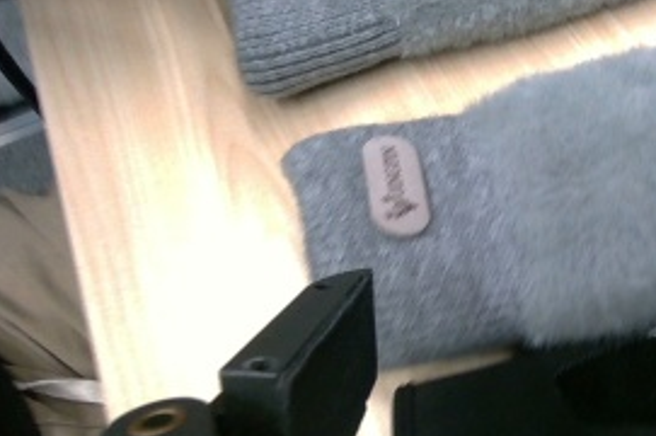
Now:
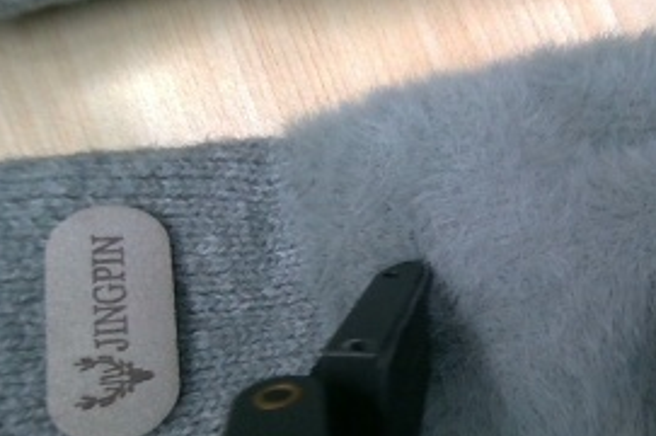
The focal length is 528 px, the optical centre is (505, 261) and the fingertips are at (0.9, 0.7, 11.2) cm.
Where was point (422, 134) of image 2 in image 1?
[546, 90]
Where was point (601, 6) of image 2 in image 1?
[626, 38]
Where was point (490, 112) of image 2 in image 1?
[580, 79]
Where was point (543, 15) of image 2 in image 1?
[591, 47]
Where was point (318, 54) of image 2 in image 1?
[465, 87]
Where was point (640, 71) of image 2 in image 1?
out of view
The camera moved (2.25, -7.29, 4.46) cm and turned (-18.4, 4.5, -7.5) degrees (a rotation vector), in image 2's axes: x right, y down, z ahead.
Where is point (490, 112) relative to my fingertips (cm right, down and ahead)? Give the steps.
In image 1: (580, 79)
Lens distortion: small
With the camera's turn undone = (580, 79) rotated by (18.4, -4.5, 7.5) degrees = (587, -127)
Disparity in y = -127 - 112 = -239 px
Pixels from centre = -127 - 261 = -388 px
Depth = (focal length * move down - pixels from centre * move ahead) / disparity = (528 * (-7.29) - (-388) * 4.46) / (-239) = (-3849.12 - (-1730.48)) / (-239) = -2118.64 / (-239) = 8.9 cm
Right of the camera = (x - centre x) * depth / focal length = (490 - 505) * 8.9 / 528 = -0.3 cm
Down from the camera = (y - centre y) * depth / focal length = (112 - 261) * 8.9 / 528 = -2.5 cm
From the fingertips = (right, down, depth) - fingertips = (-0.3, -2.5, 8.9) - (0.9, 0.7, 11.2) = (-1.2, -3.2, -2.3) cm
Would closing now pinch that exact spot? no
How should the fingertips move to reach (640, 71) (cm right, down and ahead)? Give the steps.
In image 1: out of view, so can't triangulate
Depth: about 9.8 cm
Right of the camera = (x - centre x) * depth / focal length = (640 - 505) * 9.8 / 528 = 2.5 cm
Down from the camera = (y - centre y) * depth / focal length = (71 - 261) * 9.8 / 528 = -3.5 cm
From the fingertips = (right, down, depth) - fingertips = (2.5, -3.5, 9.8) - (0.9, 0.7, 11.2) = (1.6, -4.2, -1.4) cm
Would closing now pinch that exact spot? no
